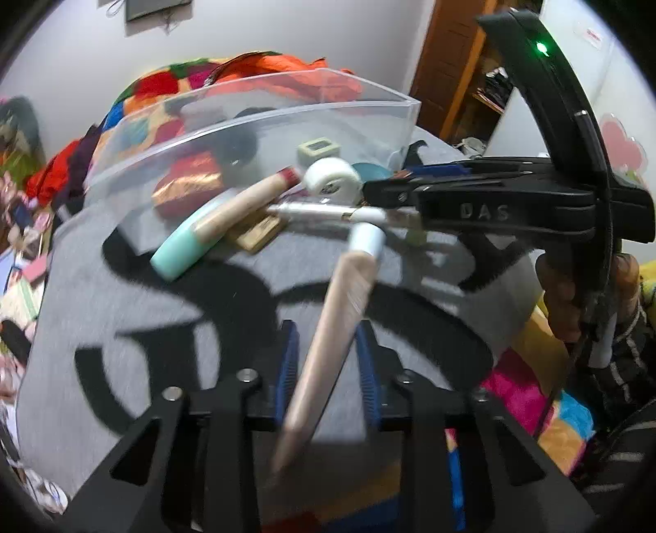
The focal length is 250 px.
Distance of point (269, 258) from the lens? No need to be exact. about 15 cm
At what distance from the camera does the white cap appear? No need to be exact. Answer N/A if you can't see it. about 14 cm
